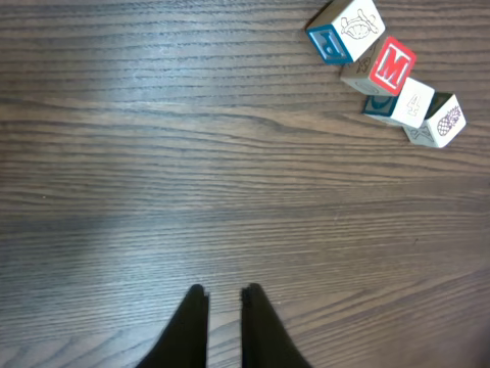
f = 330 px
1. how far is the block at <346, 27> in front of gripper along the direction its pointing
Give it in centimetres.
15.3 cm in the pointing direction.
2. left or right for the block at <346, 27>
Right, judging by the image.
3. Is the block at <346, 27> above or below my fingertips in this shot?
The block at <346, 27> appears above the fingertips in the shot.
